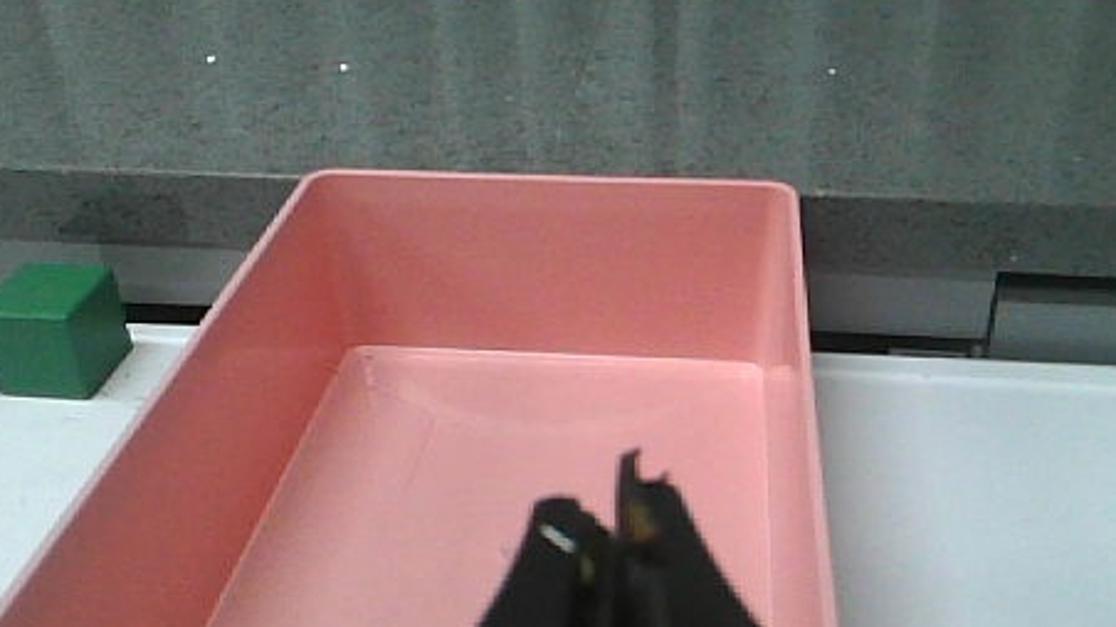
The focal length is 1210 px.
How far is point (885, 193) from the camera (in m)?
0.59
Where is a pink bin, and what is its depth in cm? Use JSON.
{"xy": [433, 354], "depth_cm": 63.2}
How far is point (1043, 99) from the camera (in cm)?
68.6
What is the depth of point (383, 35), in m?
0.79
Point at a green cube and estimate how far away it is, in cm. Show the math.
Position in the image: (55, 332)
Opposite edges: (53, 265), (53, 396)
Apparent size = 396 − 265 = 131 px
Physical size ≈ 6.6 cm
Depth = focal length × physical size ÷ apparent size = 1210 × 6.6 ÷ 131 = 61.0 cm
